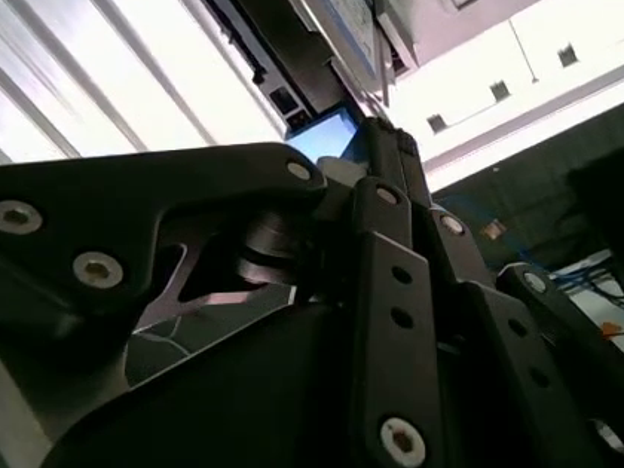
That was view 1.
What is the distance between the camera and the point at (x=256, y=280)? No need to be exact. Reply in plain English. 113 millimetres, roughly.
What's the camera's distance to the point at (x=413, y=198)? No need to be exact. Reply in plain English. Somewhere near 127 millimetres.
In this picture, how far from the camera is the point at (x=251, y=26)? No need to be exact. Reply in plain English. 155 millimetres or so.
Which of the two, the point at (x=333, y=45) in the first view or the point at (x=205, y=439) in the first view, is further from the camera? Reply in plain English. The point at (x=333, y=45) in the first view, I'd say.
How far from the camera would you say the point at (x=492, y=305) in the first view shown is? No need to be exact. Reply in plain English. It's 95 millimetres away.
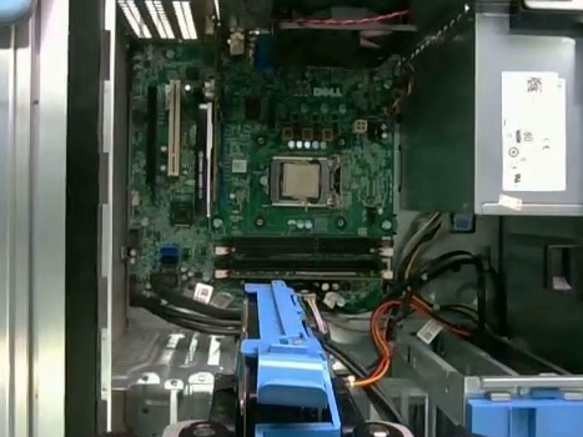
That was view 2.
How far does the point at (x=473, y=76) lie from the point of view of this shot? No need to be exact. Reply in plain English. 331 millimetres from the camera.
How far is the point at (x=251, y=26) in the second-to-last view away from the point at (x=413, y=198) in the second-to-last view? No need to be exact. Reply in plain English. About 67 millimetres, straight-line.
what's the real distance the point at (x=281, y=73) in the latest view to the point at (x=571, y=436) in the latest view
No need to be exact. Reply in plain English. It's about 353 millimetres.
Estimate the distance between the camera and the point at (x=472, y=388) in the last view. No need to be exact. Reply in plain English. Depth: 330 millimetres.
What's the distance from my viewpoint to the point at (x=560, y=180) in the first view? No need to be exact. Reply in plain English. About 1273 millimetres.
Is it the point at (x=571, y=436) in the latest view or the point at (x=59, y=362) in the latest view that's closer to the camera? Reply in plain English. It's the point at (x=571, y=436) in the latest view.
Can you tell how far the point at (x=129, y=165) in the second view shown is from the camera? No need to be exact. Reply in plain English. It's 441 millimetres away.
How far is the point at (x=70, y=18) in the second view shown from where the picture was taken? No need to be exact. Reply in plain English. Close to 283 millimetres.
